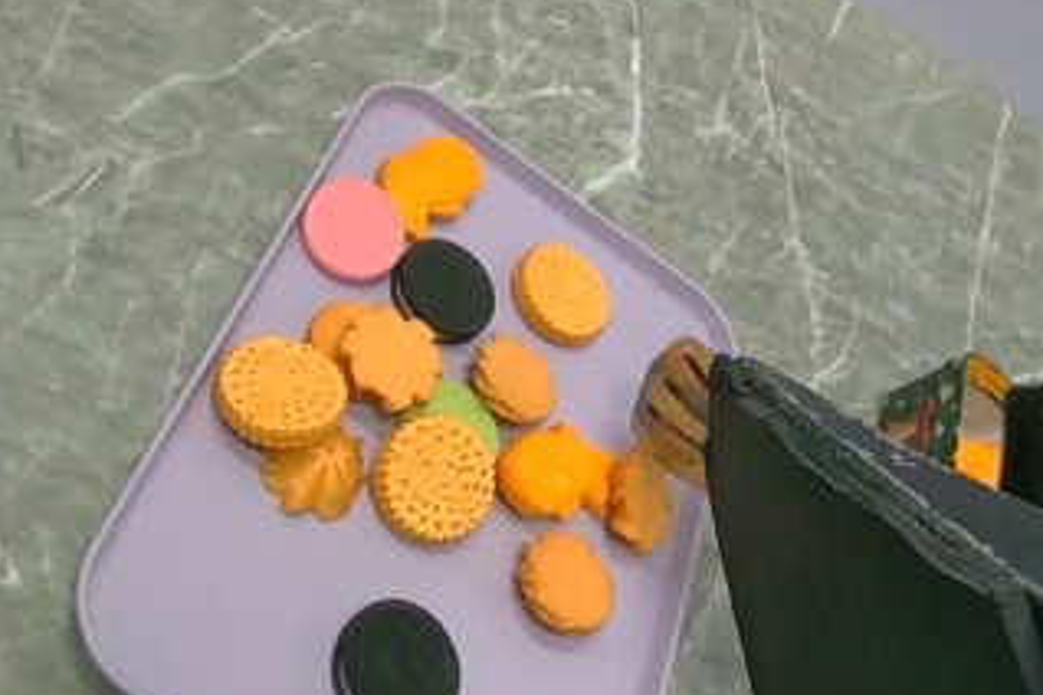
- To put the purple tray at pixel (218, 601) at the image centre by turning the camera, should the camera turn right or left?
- left
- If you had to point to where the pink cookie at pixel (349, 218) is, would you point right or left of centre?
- left
